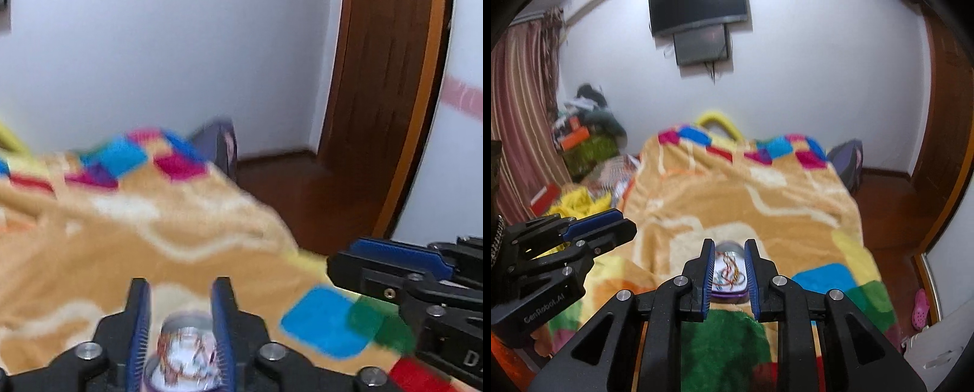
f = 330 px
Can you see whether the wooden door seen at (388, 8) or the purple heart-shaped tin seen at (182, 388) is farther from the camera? the wooden door
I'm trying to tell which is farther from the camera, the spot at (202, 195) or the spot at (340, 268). the spot at (202, 195)
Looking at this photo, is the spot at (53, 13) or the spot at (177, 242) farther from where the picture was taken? the spot at (53, 13)
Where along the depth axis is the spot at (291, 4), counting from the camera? 172.8 cm
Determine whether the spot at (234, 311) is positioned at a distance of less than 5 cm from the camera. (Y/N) N
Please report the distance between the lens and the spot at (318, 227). 166.5 cm
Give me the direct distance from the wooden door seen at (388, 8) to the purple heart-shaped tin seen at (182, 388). 207.3 cm
